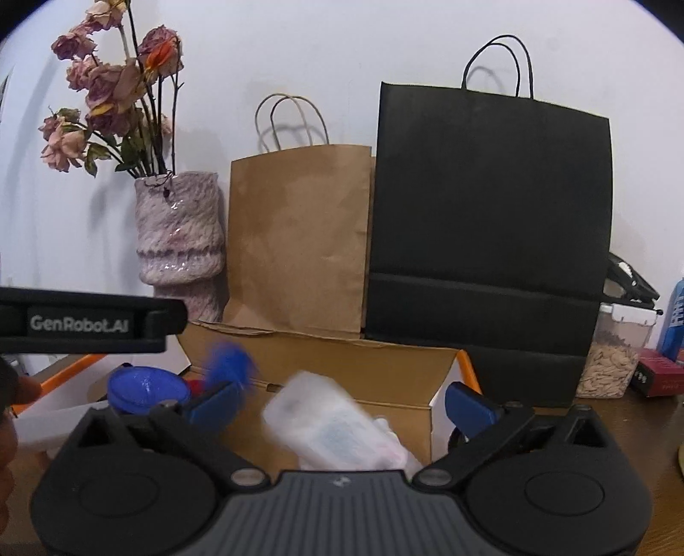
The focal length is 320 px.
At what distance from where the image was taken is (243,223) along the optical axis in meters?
0.398

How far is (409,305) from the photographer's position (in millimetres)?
308

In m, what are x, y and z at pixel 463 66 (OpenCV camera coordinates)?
(0.156, -0.315, 0.303)

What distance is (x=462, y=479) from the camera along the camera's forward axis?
0.182 ft

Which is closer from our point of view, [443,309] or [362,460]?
[362,460]

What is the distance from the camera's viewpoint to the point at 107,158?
0.319 meters

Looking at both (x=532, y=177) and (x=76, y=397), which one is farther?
(x=532, y=177)

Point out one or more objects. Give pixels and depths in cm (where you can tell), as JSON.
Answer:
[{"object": "red packet", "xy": [661, 377]}, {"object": "cardboard box", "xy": [364, 368], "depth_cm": 30.0}, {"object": "blue cap", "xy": [229, 362]}, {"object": "blue lid", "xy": [148, 389], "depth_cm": 18.9}, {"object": "clear cotton swab box", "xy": [329, 428]}]

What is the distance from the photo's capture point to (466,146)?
0.834 ft

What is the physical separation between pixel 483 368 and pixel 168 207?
411 millimetres

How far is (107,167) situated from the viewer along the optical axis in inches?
19.35

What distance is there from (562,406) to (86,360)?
1.613 ft

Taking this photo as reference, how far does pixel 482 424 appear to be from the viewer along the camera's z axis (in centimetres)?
9.3

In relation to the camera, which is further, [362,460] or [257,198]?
[257,198]

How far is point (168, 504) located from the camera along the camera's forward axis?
0.042m

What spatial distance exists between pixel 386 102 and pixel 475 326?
0.783 ft

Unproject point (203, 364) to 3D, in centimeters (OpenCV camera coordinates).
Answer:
(-16.4, 6.5, 34.3)

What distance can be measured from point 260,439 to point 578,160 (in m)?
0.396
